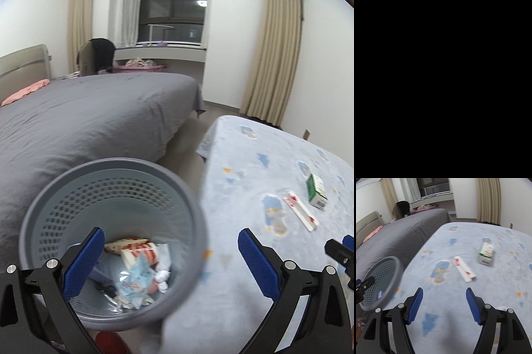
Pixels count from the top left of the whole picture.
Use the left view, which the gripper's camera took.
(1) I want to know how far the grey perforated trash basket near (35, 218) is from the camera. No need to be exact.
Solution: 18 centimeters.
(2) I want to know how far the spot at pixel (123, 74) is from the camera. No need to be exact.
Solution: 108 centimeters.
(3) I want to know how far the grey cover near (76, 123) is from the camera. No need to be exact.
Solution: 38 centimeters.
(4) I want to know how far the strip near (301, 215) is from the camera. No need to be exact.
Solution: 24 centimeters.
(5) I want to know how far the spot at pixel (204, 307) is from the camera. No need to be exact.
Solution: 14 centimeters.
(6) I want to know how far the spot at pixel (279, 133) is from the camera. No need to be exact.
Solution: 50 centimeters.
